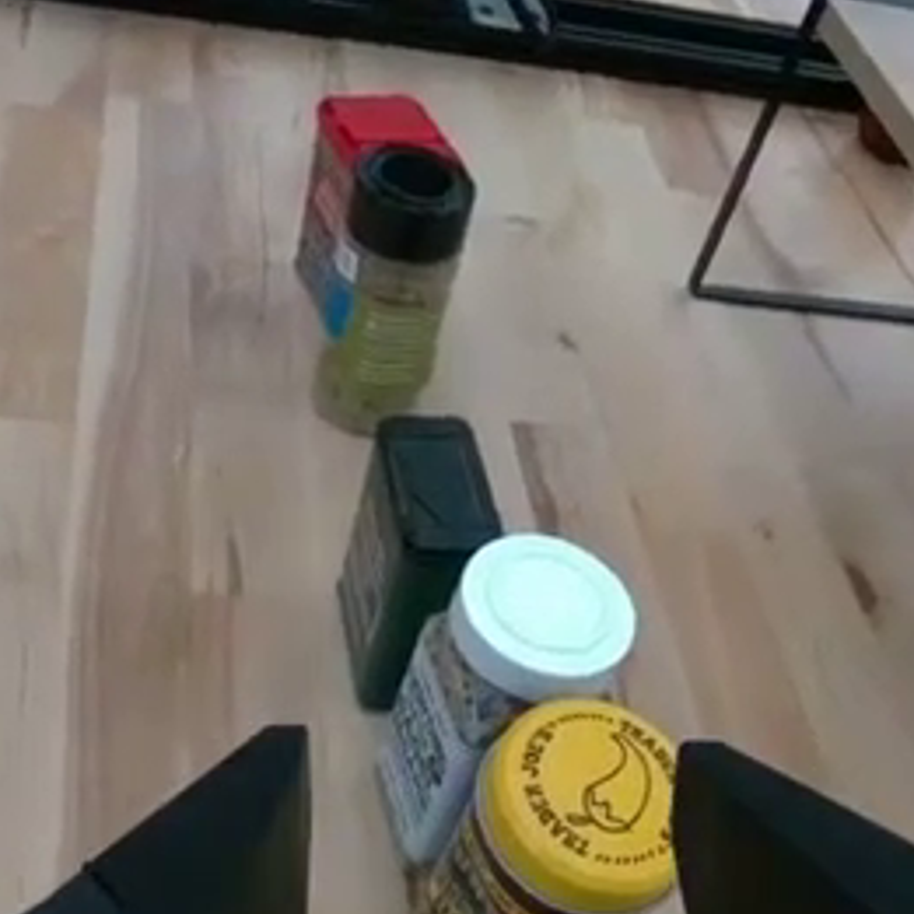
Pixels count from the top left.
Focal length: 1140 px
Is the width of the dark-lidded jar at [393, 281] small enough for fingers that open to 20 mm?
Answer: no
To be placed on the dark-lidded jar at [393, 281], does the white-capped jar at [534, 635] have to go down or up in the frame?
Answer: up
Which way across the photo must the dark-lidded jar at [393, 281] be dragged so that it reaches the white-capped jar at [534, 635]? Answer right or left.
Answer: right
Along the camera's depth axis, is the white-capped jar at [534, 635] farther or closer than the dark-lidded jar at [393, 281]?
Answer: closer
